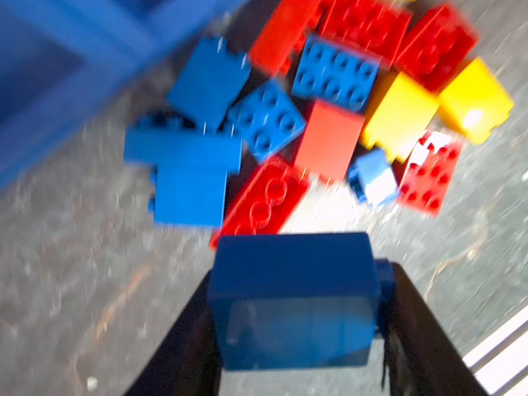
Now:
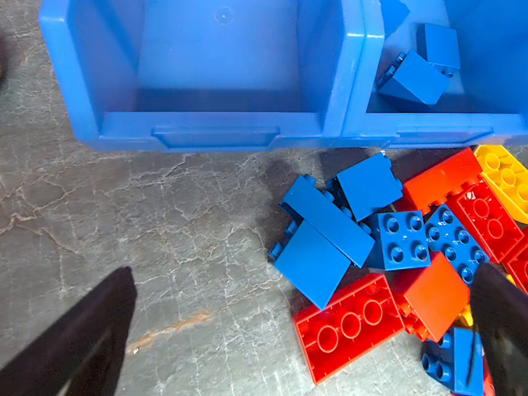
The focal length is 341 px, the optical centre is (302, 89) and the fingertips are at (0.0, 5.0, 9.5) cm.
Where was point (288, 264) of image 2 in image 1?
[166, 213]
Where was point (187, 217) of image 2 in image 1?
[68, 215]
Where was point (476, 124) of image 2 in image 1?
out of view
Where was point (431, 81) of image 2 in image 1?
out of view
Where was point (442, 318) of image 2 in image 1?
[340, 159]
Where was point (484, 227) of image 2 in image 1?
[363, 35]
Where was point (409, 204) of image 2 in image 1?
[260, 76]
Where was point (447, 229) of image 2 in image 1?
[322, 63]
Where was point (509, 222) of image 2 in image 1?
[389, 14]
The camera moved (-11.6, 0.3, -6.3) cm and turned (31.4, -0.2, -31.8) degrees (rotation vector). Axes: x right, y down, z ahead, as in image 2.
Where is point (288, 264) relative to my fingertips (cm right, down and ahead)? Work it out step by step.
In image 1: (166, 213)
Lens distortion: small
With the camera's turn undone = (166, 213) rotated by (-31.4, 0.2, 31.8) degrees = (-5, 346)
Disparity in x = -5 − 288 = -293 px
Pixels from centre = -5 − 302 = -307 px
Depth = (focal length × move right − pixels from centre × move ahead) ÷ disparity = (341 × (-11.6) − (-307) × (-6.3)) ÷ (-293) = (-3955.6 − 1934.1) ÷ (-293) = -5889.7 ÷ (-293) = 20.1 cm
Right of the camera ≈ -0.8 cm
Down from the camera ≈ 9.7 cm
Offset = (right, down, depth) − fingertips = (-0.8, 9.7, 20.1) − (0.0, 5.0, 9.5) = (-0.8, 4.7, 10.6) cm
Between the fingers? no
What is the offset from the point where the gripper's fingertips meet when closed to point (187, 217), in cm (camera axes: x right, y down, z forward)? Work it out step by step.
In image 1: (68, 215)
Lens distortion: small
With the camera's turn undone = (68, 215) rotated by (-31.4, 0.2, 31.8) degrees = (-99, 271)
Disparity in x = -99 − 187 = -286 px
Pixels from centre = -99 − 302 = -401 px
Depth = (focal length × move right − pixels from centre × move ahead) ÷ disparity = (341 × (-11.6) − (-401) × (-6.3)) ÷ (-286) = (-3955.6 − 2526.3) ÷ (-286) = -6481.9 ÷ (-286) = 22.7 cm
Right of the camera ≈ -7.7 cm
Down from the camera ≈ 8.0 cm
Offset = (right, down, depth) − fingertips = (-7.7, 8.0, 22.7) − (0.0, 5.0, 9.5) = (-7.7, 3.0, 13.2) cm
Between the fingers? no
